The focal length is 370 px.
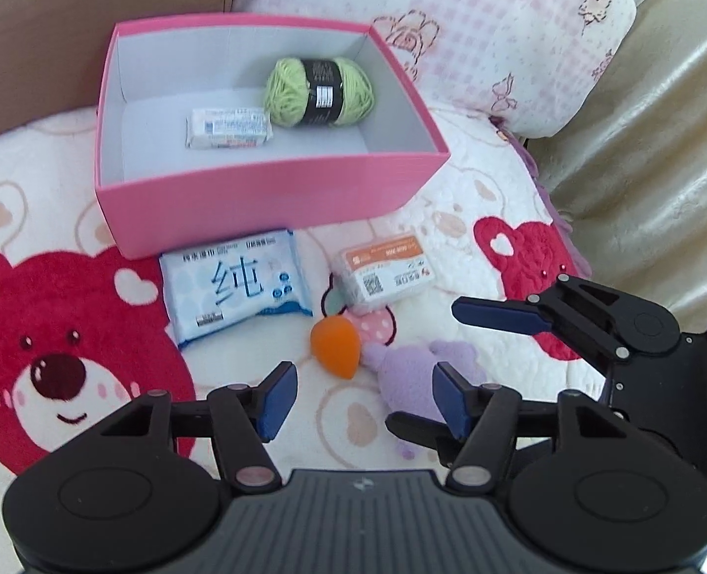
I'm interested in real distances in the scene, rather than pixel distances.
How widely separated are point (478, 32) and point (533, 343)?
1.400ft

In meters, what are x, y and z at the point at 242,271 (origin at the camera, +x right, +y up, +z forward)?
(-0.095, 0.013, 0.306)

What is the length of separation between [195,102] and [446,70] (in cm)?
34.2

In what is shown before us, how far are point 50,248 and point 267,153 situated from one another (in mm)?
248

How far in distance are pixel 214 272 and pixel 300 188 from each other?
100mm

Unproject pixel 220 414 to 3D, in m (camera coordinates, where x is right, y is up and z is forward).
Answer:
(-0.033, -0.032, 0.084)

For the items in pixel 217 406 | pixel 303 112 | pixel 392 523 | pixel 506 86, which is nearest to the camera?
pixel 392 523

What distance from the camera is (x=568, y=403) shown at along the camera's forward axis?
8.2 cm

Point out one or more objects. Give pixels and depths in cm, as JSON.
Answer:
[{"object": "bedspread", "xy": [52, 226], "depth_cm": 25.9}, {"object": "orange sponge", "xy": [336, 349], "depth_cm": 30.1}, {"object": "pink box", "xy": [269, 197], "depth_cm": 27.9}, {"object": "orange-white small box", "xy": [388, 274], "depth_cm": 34.1}, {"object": "blue-white wipes pack", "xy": [237, 286], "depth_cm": 29.9}]

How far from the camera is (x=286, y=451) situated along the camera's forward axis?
27.6cm

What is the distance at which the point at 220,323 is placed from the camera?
28.2 centimetres

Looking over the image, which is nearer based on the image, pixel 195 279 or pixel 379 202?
pixel 195 279

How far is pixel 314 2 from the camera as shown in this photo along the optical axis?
32.0 cm

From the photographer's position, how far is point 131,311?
0.891ft

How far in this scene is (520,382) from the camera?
1.244 feet

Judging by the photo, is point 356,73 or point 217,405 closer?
point 217,405

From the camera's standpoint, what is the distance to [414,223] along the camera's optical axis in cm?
41.1

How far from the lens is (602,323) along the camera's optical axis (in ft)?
0.554
